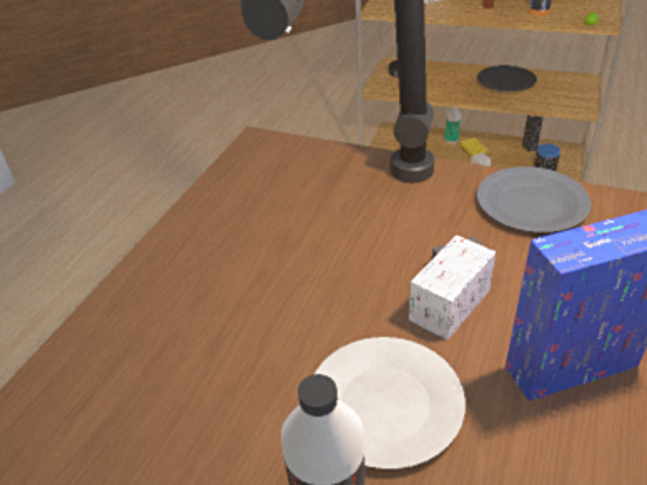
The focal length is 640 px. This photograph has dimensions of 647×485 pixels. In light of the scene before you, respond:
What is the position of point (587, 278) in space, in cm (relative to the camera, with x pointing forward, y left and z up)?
(69.8, -28.9, -3.9)

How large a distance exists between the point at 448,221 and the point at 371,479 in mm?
506

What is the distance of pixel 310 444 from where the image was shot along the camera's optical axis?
0.488m

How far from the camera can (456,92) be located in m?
2.150

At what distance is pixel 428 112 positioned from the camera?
1.154 m

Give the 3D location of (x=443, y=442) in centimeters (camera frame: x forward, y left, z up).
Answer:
(77.2, -14.5, -24.3)

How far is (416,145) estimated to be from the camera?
1.156 m

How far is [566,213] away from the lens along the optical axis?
1.103 meters

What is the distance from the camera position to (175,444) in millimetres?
808

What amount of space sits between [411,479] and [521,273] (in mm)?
402

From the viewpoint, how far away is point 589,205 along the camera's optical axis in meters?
1.099

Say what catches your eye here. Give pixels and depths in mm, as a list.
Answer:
- bottle (325, 465): 490 mm
- plate (398, 399): 836 mm
- box (451, 286): 881 mm

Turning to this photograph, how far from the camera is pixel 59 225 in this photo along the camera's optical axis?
86.26 inches
